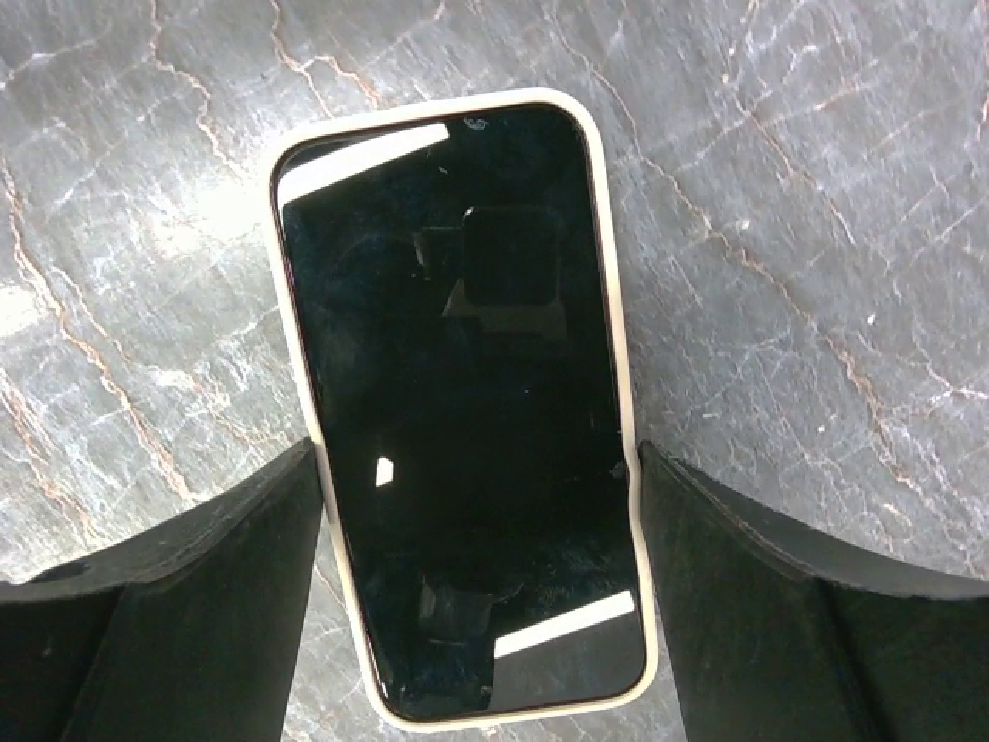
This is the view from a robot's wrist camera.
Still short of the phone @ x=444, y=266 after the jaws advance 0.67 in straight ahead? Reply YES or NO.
YES.
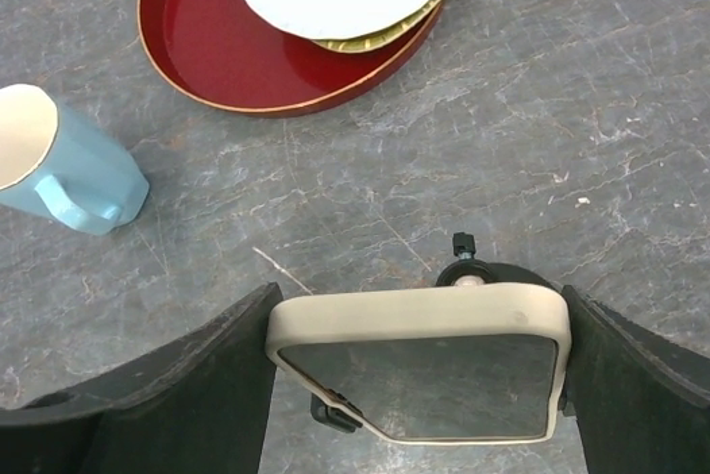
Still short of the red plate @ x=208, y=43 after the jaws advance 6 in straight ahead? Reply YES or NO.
YES.
